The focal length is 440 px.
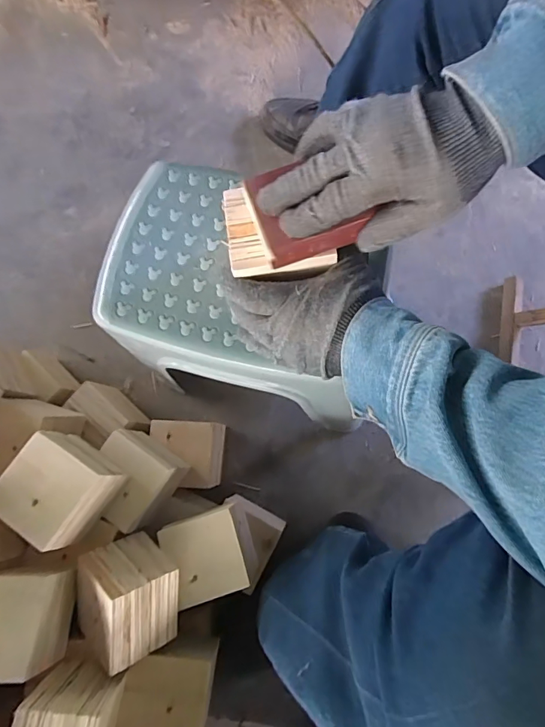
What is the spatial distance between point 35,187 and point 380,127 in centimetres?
81.3

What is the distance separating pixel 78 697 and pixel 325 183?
0.560 metres

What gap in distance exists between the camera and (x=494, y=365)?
0.939 feet

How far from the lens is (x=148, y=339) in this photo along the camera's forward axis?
48.0cm

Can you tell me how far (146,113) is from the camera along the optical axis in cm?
89.4

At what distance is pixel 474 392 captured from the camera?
277 mm

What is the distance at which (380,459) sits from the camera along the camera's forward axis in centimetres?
70.5

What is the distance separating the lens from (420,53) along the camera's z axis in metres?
0.447

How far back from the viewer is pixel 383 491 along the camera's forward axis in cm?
68.8

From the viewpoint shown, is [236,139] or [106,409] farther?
[236,139]

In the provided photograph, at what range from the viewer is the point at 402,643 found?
10.40 inches

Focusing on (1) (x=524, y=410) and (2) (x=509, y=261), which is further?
(2) (x=509, y=261)

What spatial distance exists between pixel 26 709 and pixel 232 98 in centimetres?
96.7

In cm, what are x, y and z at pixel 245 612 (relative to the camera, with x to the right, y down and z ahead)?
(-3.3, 34.9, 65.5)

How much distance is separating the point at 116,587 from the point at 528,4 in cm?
62.8

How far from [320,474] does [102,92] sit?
2.832ft

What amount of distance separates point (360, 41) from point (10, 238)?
0.718 metres

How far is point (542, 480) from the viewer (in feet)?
0.714

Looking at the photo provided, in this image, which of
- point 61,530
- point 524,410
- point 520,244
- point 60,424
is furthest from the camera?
point 520,244

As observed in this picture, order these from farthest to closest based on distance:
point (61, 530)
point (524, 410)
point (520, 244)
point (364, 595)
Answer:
1. point (520, 244)
2. point (61, 530)
3. point (364, 595)
4. point (524, 410)

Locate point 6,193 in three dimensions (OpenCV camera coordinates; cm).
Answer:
(-50.7, -33.3, 89.6)

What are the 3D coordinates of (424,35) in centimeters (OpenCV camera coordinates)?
(16.1, -34.6, 43.0)

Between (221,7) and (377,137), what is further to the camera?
(221,7)
